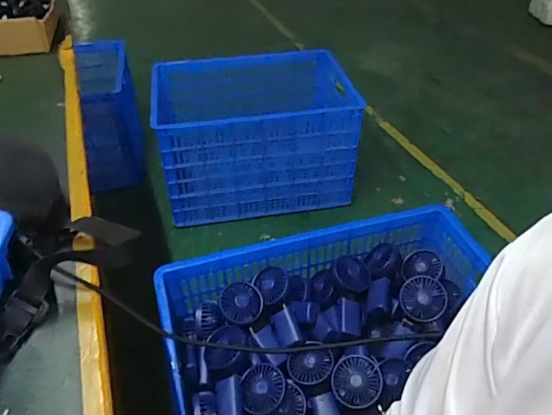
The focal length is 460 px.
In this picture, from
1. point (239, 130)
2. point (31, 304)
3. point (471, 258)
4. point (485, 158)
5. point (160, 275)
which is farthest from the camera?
point (485, 158)

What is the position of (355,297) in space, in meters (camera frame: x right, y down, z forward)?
(0.165, 0.186, 0.951)

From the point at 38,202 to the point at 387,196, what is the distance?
1338mm

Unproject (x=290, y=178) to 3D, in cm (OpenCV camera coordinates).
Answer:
(4.9, -9.6, 153.0)

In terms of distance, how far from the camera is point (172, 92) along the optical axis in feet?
5.00

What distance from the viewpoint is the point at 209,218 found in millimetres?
1568

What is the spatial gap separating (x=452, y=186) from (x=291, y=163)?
65.5 centimetres

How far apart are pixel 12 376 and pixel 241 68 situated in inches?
54.59

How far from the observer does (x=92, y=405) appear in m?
0.39

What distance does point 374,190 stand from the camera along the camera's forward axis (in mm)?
1688

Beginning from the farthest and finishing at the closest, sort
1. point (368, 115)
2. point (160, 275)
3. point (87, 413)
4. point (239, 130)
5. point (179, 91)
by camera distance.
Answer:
point (368, 115)
point (179, 91)
point (239, 130)
point (160, 275)
point (87, 413)

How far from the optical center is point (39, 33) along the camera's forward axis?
0.87 meters

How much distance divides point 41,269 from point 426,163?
1632 mm

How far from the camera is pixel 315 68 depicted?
1.57 meters

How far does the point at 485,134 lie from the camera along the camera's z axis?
2.17 metres

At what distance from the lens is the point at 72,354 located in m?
0.42

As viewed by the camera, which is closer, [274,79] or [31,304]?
[31,304]

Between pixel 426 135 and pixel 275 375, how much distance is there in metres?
1.43

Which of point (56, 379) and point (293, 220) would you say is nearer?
point (56, 379)

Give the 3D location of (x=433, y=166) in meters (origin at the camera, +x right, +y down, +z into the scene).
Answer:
(0.612, -0.159, 1.789)

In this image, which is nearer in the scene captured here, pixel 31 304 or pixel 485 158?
pixel 31 304

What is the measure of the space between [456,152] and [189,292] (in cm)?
133.0

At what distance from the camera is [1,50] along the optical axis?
2.924ft
